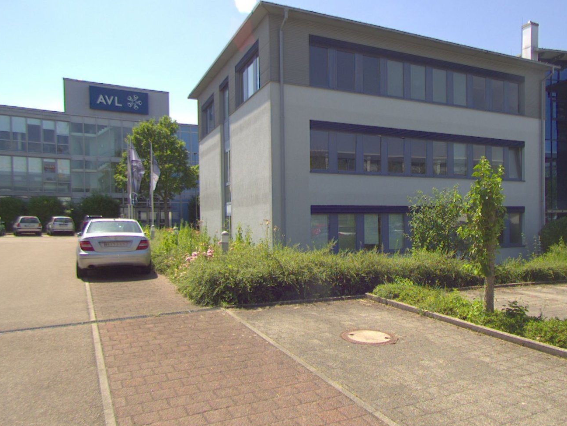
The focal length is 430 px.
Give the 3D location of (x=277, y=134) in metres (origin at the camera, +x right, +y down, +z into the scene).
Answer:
(-0.18, -2.81, 16.31)

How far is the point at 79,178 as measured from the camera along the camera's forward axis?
157 feet

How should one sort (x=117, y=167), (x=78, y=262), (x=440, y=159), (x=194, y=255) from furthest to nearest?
(x=117, y=167) → (x=440, y=159) → (x=78, y=262) → (x=194, y=255)

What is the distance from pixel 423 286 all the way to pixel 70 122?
44464mm

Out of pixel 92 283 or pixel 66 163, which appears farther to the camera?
pixel 66 163

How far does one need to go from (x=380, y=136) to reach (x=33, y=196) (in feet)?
111

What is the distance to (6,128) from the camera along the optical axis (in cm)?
4230

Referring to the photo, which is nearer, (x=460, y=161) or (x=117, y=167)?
(x=460, y=161)

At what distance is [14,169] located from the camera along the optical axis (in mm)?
42504

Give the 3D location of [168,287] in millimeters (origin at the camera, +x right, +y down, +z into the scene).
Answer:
(-2377, 1504, 9207)

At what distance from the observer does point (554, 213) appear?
75.7 feet

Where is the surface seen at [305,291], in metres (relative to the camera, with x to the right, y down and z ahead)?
(0.42, 1.39, 7.94)

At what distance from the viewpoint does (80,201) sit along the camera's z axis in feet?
141

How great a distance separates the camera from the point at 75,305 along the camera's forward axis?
7345 mm

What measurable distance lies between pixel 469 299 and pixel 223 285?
4.66m

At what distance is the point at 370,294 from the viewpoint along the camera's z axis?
8146mm

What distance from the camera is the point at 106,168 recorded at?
4775 centimetres

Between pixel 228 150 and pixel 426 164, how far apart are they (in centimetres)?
987

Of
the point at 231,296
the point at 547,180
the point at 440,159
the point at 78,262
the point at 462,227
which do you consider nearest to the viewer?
the point at 462,227

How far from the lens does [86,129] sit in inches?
1955

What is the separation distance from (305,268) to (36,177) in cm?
4284

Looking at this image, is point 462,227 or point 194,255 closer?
point 462,227

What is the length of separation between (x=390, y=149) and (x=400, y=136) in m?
0.86
